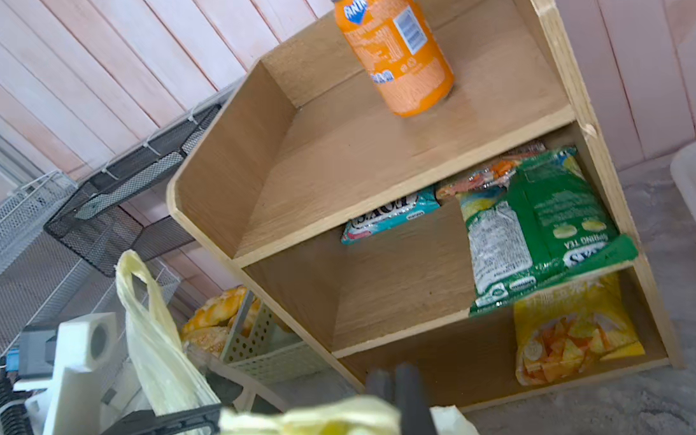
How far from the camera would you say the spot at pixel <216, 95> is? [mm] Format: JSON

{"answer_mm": 652}

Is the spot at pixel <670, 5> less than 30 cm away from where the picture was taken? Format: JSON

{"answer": false}

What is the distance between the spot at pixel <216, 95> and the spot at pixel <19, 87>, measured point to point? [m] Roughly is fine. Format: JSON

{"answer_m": 0.36}

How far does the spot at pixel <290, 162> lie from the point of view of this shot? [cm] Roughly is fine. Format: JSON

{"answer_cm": 47}

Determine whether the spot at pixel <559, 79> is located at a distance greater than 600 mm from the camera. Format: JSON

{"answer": false}

